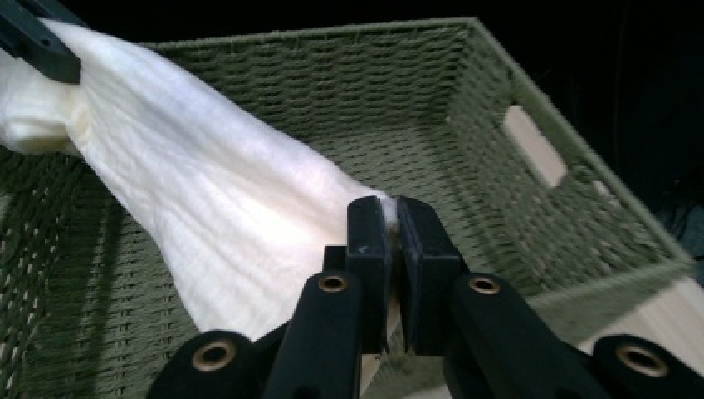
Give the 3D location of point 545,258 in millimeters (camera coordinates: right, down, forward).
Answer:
(150, 46, 279)

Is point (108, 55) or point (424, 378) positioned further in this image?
point (424, 378)

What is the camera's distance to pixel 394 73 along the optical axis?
0.35m

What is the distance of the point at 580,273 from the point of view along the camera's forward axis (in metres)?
0.25

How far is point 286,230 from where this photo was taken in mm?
128

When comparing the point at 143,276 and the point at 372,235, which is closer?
the point at 372,235

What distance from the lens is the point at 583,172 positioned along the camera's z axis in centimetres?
23.2

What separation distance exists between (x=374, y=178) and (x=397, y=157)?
4.0 cm

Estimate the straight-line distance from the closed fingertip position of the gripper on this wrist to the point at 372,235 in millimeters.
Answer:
31

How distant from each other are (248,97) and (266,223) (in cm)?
23.0

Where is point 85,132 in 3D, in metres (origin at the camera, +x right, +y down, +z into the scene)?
(-0.129, -0.033, 0.174)

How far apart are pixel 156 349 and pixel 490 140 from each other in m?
0.32

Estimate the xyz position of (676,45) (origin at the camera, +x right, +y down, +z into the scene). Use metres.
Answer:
(0.862, -0.407, 0.953)

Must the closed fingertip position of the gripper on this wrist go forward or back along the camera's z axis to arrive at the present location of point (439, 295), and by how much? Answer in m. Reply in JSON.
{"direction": "back", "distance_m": 0.039}

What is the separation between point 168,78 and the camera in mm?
154

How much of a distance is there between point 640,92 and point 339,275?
134.4 cm

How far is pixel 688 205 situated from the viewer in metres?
1.22

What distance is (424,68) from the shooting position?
1.162 ft

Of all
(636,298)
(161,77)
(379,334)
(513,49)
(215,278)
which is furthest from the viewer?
(513,49)

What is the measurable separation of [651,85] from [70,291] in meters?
1.37

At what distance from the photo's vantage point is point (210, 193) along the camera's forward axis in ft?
0.47

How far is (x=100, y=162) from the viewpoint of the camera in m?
0.17

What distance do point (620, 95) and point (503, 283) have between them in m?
1.35

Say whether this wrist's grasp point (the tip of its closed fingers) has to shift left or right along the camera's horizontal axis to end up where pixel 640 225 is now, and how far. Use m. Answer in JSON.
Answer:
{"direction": "right", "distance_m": 0.154}

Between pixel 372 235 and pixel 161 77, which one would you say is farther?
pixel 161 77

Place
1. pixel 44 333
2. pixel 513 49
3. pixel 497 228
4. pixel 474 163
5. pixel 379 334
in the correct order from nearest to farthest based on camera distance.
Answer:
pixel 379 334, pixel 44 333, pixel 497 228, pixel 474 163, pixel 513 49

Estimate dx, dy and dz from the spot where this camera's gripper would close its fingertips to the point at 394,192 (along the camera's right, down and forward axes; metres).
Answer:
(0.032, -0.013, 0.233)
